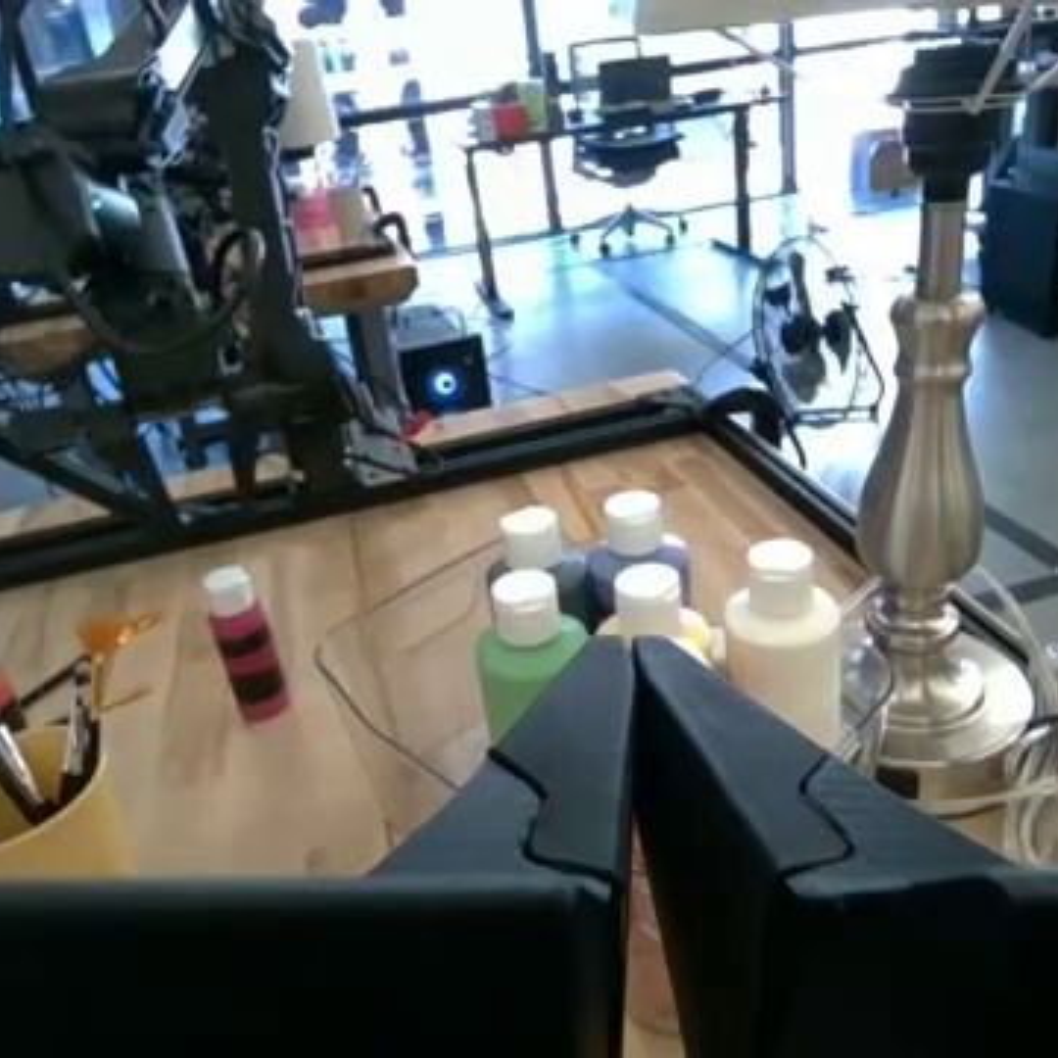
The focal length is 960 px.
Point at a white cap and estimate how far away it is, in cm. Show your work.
Pixel: (524, 603)
Opposite edges: (526, 571), (526, 645)
Span in pixels = 645 - 571 = 74 px
Physical span ≈ 3.0 cm
Depth = focal length * physical span / span in pixels = 960 * 3.0 / 74 = 38.9 cm
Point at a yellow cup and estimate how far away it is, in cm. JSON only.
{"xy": [74, 847], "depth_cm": 40.9}
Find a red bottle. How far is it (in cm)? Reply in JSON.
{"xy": [239, 615], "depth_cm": 58.4}
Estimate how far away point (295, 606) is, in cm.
73.3
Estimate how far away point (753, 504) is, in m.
0.788
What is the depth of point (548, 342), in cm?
357.5
